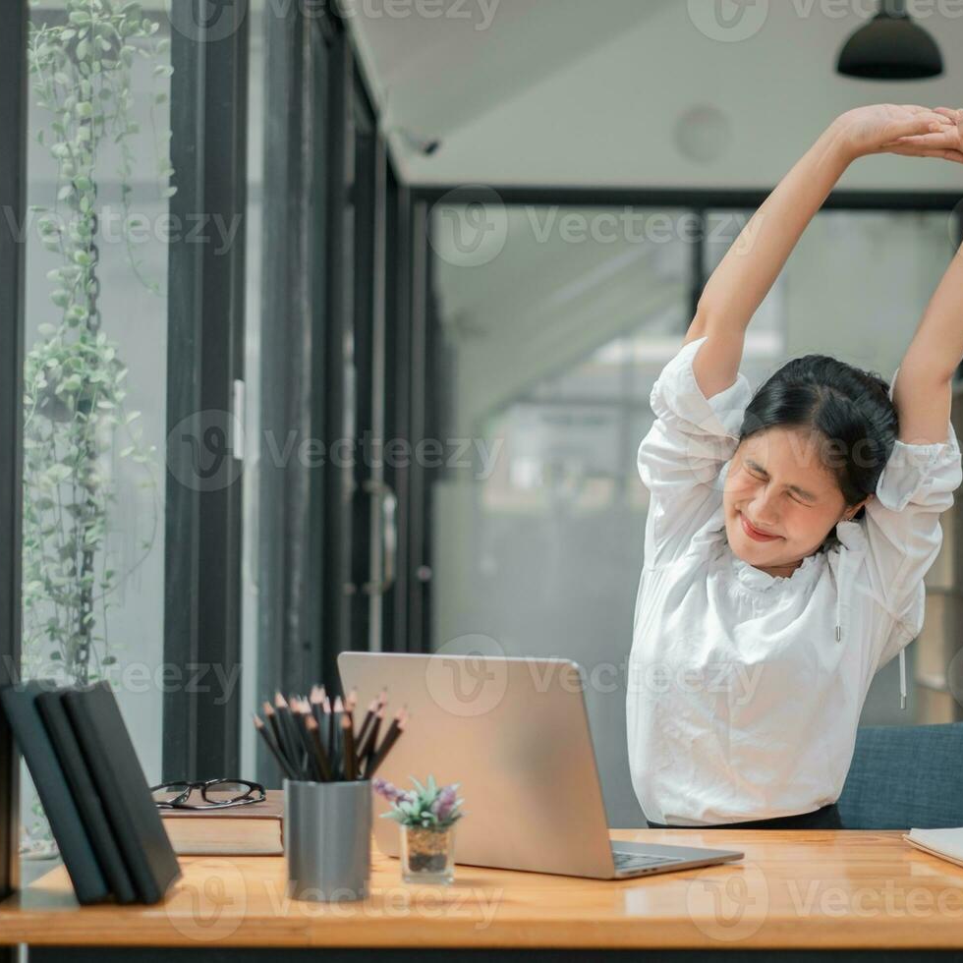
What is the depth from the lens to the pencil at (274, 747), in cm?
142.8
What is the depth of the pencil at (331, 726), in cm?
140.7
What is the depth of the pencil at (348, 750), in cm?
139.6
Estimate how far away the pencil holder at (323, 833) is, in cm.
137.2
